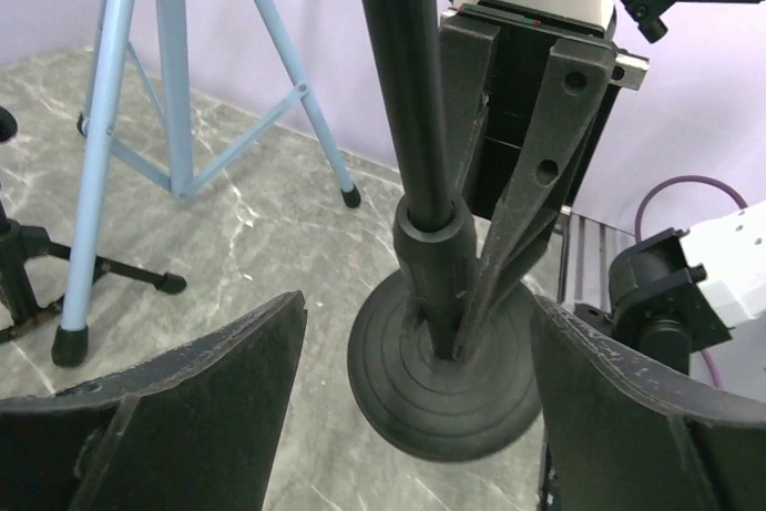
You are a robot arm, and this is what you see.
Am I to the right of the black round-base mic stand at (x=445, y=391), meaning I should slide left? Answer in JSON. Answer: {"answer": false}
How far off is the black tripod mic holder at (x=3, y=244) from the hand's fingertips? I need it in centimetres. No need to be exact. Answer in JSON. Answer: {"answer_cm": 27}
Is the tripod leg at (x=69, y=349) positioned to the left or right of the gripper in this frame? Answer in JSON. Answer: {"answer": "left"}
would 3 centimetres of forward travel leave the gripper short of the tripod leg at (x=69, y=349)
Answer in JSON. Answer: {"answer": true}
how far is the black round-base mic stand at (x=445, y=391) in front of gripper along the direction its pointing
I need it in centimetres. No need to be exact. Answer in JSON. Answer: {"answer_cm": 1}
